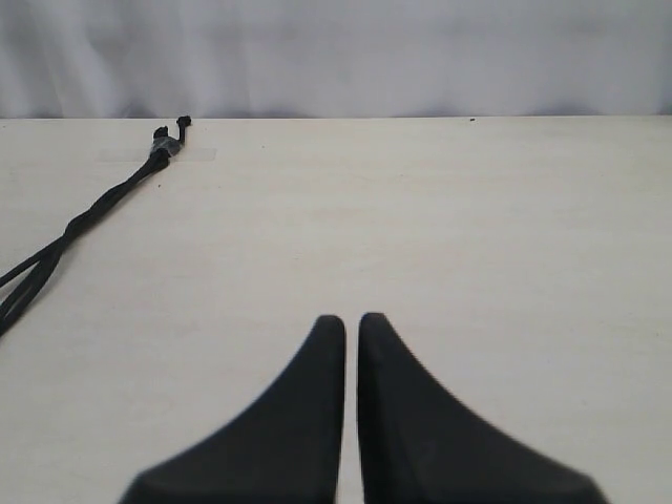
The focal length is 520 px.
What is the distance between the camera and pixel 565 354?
0.353 metres

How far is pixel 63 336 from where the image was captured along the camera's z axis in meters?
0.377

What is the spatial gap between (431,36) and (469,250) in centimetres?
31.6

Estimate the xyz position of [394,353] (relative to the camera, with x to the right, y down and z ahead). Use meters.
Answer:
(0.011, 0.023, 0.096)

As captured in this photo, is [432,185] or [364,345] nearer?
[364,345]

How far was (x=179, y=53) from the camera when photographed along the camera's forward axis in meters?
0.662

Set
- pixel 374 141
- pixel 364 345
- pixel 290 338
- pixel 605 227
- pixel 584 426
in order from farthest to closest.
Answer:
pixel 374 141 > pixel 605 227 > pixel 290 338 > pixel 584 426 > pixel 364 345

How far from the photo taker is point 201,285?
0.420 meters

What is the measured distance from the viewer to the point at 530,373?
0.341 meters

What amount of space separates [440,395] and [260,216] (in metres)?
0.430

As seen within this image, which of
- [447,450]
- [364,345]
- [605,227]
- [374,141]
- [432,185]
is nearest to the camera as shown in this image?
[447,450]

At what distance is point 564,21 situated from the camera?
2.037 feet

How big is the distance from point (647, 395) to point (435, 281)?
0.520 ft

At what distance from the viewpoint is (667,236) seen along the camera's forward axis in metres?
0.462

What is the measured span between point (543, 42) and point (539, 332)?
1.370 ft

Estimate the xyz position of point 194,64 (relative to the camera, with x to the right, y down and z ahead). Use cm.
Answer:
(-18.0, -21.5, 67.1)

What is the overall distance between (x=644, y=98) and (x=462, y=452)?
747 mm

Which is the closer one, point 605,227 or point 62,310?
point 62,310

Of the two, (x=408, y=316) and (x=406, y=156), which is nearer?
(x=408, y=316)

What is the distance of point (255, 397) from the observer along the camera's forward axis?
1.080 feet

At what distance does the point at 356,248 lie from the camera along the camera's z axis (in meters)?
0.456

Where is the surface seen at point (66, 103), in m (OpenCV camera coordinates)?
(-0.365, -0.174, 0.711)

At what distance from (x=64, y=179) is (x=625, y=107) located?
0.691m
